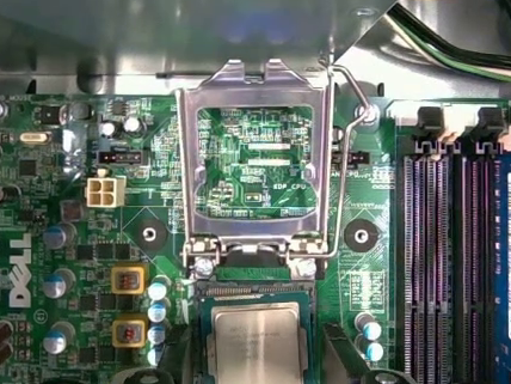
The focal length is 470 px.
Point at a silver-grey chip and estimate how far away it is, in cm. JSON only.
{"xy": [257, 347], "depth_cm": 16.0}
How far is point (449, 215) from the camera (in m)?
0.17
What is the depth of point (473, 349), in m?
0.16
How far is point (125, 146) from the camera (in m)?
0.17
